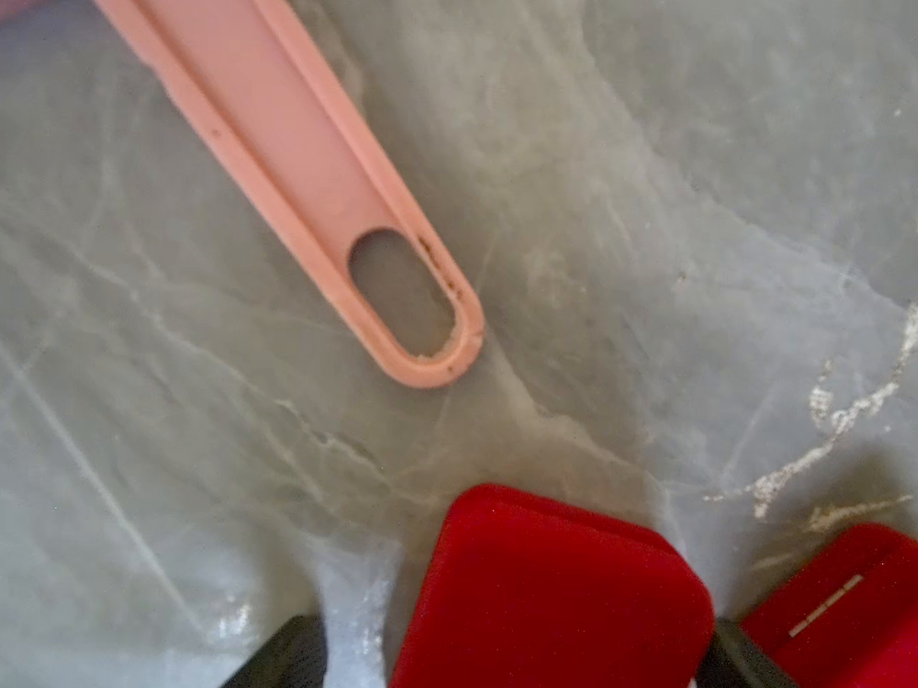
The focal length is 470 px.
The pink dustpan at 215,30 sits 4.4 in from the gripper's fingertips.
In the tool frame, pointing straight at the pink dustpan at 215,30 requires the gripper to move up.
